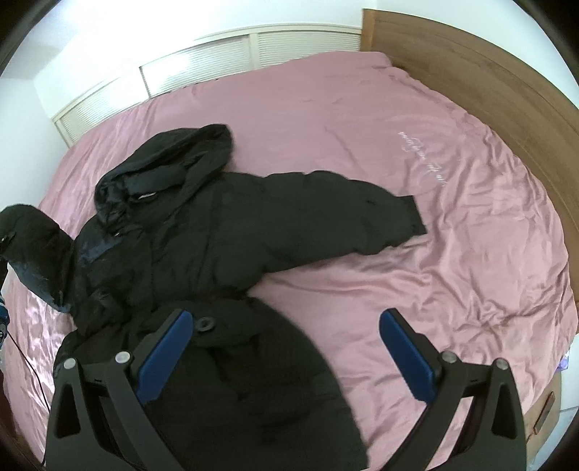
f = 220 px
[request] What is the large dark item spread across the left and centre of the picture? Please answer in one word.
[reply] Jacket
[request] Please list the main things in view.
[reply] Black jacket, pink sheet, gripper fingers, wooden board, white slatted panels
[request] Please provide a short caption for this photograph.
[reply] A black jacket lies spread out on a pink sheet, with blue-tipped gripper fingers in the foreground.
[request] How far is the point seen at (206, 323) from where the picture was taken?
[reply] 30.4 cm
